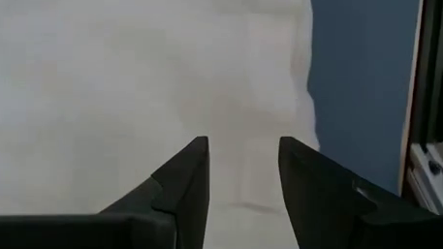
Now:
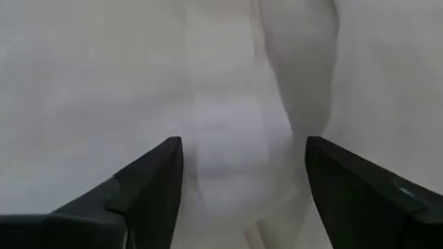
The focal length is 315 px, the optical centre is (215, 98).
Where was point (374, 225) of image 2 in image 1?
on the gripper
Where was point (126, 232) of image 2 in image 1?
on the gripper
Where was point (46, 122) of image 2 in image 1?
out of view
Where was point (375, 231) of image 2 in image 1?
on the gripper
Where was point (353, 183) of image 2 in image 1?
on the gripper
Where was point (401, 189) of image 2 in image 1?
on the gripper
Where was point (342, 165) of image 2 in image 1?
on the gripper
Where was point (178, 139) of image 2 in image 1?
on the gripper
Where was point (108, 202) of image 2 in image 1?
on the gripper
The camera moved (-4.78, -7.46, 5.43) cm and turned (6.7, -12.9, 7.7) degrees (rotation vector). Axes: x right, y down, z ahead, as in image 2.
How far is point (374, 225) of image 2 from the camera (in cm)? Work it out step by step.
In image 1: it moves with the camera, so can't triangulate
Estimated depth ≈ 6.8 cm
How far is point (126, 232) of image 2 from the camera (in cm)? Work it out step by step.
In image 1: it moves with the camera, so can't triangulate
Estimated depth ≈ 5.8 cm
